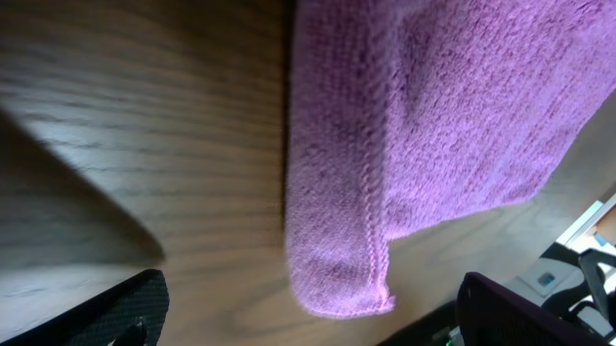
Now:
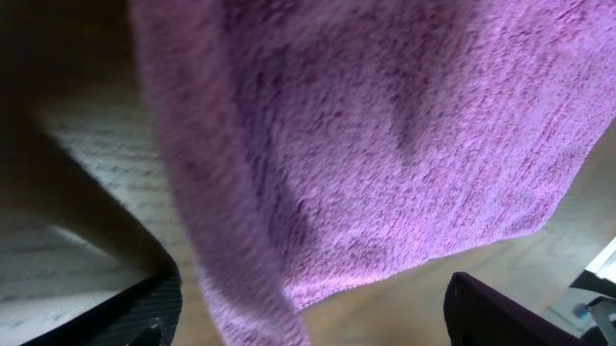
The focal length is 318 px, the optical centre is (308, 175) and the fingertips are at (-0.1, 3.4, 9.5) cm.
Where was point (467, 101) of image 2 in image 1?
[495, 80]
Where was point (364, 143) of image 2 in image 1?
[415, 114]
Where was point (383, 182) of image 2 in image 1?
[420, 149]
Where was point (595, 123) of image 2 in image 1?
[590, 103]
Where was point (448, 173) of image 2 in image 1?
[470, 144]
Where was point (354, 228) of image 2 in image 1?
[394, 188]
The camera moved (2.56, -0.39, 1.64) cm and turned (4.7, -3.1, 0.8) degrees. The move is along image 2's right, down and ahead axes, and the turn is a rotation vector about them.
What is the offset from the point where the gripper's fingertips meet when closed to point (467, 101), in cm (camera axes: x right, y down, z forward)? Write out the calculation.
In image 1: (495, 80)
Lens distortion: small
With the camera's turn undone = (495, 80) rotated by (-4.7, 3.1, -0.8) degrees = (513, 102)
Disparity in x = 513 - 467 = 46 px
Pixels from centre = 513 - 308 = 205 px
Depth = (focal length · move right - pixels from centre · move ahead) / disparity = (318 · 2.56 - 205 · 1.64) / 46 = (814.08 - 336.2) / 46 = 477.88 / 46 = 10.4 cm
Right of the camera = (x - centre x) · depth / focal length = (467 - 308) · 10.4 / 318 = 5.2 cm
Down from the camera = (y - centre y) · depth / focal length = (101 - 175) · 10.4 / 318 = -2.4 cm
Offset = (right, down, depth) - fingertips = (5.2, -2.4, 10.4) - (-0.1, 3.4, 9.5) = (5.3, -5.8, 0.9) cm
Would the fingertips close on that exact spot? no
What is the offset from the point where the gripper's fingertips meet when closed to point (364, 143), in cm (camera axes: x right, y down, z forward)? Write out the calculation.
In image 1: (415, 114)
Lens distortion: small
With the camera's turn undone = (415, 114) rotated by (-4.7, 3.1, -0.8) degrees = (432, 138)
Disparity in x = 432 - 364 = 68 px
Pixels from centre = 432 - 308 = 124 px
Depth = (focal length · move right - pixels from centre · move ahead) / disparity = (318 · 2.56 - 124 · 1.64) / 68 = (814.08 - 203.36) / 68 = 610.72 / 68 = 9.0 cm
Right of the camera = (x - centre x) · depth / focal length = (364 - 308) · 9.0 / 318 = 1.6 cm
Down from the camera = (y - centre y) · depth / focal length = (143 - 175) · 9.0 / 318 = -0.9 cm
Offset = (right, down, depth) - fingertips = (1.6, -0.9, 9.0) - (-0.1, 3.4, 9.5) = (1.7, -4.3, -0.5) cm
Would the fingertips close on that exact spot? no
